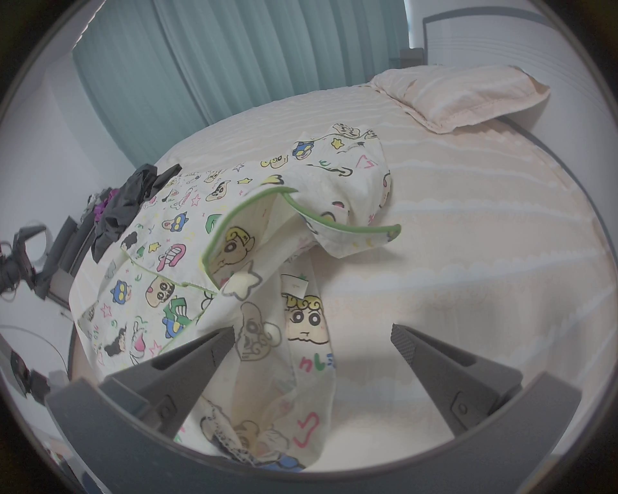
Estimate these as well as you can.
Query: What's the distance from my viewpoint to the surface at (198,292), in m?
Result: 0.142 m
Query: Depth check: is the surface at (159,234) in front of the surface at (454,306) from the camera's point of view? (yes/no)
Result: no
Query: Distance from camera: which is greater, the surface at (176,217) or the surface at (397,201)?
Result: the surface at (176,217)
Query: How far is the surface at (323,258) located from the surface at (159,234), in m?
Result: 0.271 m
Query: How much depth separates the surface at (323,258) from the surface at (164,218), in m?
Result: 0.099 m
